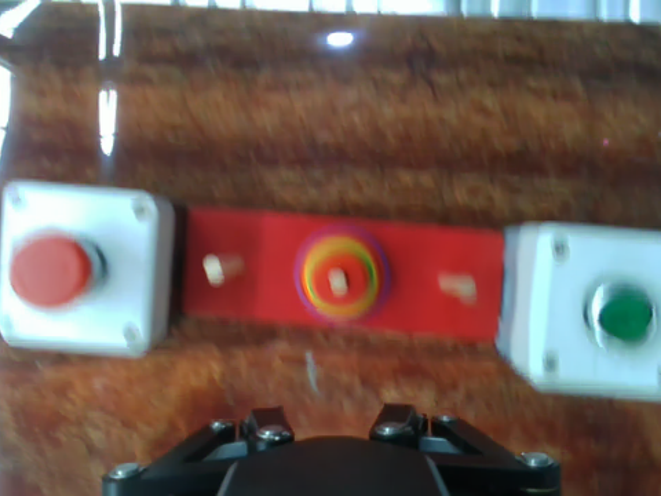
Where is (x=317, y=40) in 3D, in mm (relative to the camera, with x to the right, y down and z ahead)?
(-7, -119, 358)

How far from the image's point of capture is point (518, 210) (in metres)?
0.36

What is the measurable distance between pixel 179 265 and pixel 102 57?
0.13 meters

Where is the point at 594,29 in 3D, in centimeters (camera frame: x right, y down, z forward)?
(15.1, -12.5, 35.3)

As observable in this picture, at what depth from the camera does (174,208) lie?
1.160 ft

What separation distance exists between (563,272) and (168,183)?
220 mm

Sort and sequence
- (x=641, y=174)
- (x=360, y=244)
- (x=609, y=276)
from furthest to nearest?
(x=641, y=174), (x=360, y=244), (x=609, y=276)

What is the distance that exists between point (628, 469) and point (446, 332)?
133 mm

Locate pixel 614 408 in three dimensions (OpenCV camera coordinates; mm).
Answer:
(163, 92, 357)

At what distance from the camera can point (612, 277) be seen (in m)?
0.28

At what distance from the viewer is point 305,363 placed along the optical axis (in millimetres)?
362

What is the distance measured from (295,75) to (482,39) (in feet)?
0.36

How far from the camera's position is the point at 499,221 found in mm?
357

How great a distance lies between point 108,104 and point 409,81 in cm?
17.4

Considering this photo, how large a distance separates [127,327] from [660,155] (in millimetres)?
303

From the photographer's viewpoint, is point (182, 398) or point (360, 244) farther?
point (182, 398)

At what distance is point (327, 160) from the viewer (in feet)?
1.18

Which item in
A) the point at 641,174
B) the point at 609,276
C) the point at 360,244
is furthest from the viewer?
the point at 641,174

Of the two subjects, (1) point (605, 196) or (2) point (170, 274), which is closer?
(2) point (170, 274)

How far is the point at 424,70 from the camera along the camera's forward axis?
0.36 m

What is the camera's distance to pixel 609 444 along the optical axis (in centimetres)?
35.8

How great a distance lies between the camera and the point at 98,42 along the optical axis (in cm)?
36.1

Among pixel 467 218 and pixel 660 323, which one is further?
pixel 467 218
